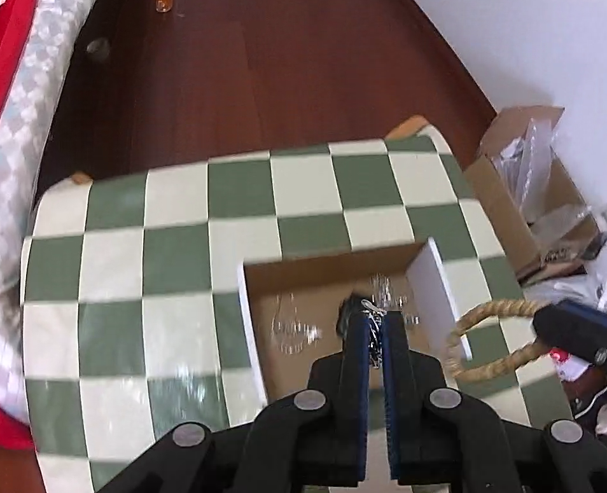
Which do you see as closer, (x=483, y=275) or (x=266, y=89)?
(x=483, y=275)

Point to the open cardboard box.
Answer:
(255, 323)

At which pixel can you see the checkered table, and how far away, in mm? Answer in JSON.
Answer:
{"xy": [115, 272], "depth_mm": 377}

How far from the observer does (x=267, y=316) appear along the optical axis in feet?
1.227

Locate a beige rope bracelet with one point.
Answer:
[487,339]

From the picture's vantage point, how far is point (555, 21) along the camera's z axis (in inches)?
29.10

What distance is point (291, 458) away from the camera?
0.218 feet

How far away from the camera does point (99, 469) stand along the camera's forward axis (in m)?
0.289

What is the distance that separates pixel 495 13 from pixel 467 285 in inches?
40.29

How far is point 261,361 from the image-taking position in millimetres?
354

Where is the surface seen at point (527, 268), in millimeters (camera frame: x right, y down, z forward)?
(491, 56, 760)

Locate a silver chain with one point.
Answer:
[374,318]

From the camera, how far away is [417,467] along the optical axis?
0.068 m

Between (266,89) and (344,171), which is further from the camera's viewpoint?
(266,89)

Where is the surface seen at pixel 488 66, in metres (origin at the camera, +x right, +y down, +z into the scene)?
(0.582, -0.585, 1.061)

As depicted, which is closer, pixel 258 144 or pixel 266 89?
pixel 258 144

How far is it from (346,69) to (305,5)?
1.484 ft

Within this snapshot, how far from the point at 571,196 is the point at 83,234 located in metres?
1.027

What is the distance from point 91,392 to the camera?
321mm

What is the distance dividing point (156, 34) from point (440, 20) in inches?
42.38

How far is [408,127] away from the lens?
0.572m
